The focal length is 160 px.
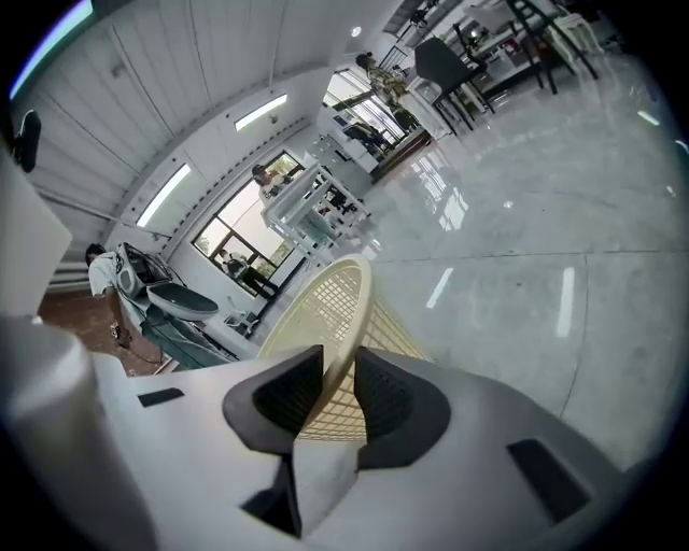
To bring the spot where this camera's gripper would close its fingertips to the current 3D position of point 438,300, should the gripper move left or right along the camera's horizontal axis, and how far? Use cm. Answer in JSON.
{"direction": "right", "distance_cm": 24.4}

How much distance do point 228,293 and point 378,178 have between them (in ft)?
15.192

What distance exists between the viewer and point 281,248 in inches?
158.67

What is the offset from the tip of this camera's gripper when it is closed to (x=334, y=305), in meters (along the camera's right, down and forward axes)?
(-0.005, 0.001, 0.149)

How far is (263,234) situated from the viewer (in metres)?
3.871

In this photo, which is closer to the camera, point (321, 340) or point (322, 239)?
point (321, 340)

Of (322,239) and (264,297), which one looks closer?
(322,239)

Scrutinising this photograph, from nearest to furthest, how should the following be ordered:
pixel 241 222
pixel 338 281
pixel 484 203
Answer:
pixel 338 281 → pixel 484 203 → pixel 241 222

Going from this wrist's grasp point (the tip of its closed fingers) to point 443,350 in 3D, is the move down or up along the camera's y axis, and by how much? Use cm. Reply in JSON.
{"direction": "down", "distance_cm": 10.3}

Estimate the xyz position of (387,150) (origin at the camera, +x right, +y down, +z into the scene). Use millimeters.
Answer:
(1499, -3992, 4554)

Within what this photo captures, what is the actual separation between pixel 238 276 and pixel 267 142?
3473mm

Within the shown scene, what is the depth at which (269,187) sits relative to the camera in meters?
1.810

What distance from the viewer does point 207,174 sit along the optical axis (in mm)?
2528

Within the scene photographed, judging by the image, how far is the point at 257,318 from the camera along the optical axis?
11.325ft

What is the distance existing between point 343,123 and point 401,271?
5853 mm

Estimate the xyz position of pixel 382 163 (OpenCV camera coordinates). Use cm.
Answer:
(106.1, -278.9, 369.4)

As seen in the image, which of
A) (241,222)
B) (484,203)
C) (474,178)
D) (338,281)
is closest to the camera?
(338,281)

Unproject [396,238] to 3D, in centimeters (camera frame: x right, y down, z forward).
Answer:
(27.9, -16.5, 79.2)

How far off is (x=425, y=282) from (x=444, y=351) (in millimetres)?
213

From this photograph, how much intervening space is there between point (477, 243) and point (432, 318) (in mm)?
240

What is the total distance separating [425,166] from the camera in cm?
130.0

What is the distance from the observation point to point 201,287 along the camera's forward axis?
10.223ft

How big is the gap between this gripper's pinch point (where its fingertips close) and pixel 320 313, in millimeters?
162

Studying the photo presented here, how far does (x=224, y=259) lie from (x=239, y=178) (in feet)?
6.889

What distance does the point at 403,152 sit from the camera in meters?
2.820

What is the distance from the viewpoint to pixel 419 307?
0.396 meters

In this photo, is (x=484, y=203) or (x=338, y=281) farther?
(x=484, y=203)
